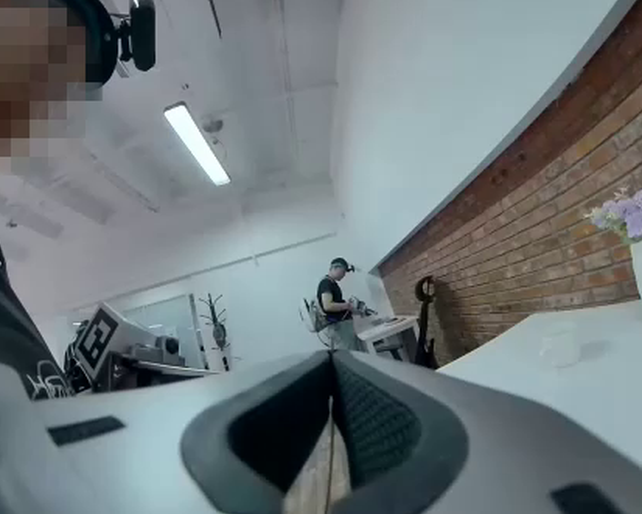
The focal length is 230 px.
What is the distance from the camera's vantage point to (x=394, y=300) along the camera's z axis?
298.3cm

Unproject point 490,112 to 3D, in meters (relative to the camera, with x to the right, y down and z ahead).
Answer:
(0.611, -0.512, 0.635)

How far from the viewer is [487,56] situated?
52.7 cm

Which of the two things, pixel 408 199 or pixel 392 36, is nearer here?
pixel 392 36

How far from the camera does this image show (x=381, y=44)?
3.505 ft

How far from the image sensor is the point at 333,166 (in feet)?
11.12

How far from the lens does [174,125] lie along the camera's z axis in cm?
171.1

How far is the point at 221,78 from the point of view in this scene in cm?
174.1

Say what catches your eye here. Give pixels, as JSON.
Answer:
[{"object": "spoon", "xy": [316, 510]}]

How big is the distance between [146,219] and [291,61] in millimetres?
3588

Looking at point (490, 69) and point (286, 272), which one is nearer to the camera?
point (490, 69)

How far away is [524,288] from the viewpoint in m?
0.88

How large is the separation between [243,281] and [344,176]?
81.75 inches

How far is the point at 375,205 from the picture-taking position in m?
2.15

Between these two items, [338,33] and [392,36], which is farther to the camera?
[338,33]

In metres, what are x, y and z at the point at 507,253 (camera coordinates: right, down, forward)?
(0.893, 0.001, 0.945)

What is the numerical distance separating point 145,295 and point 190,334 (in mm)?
1056

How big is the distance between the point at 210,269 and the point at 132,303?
1557 mm
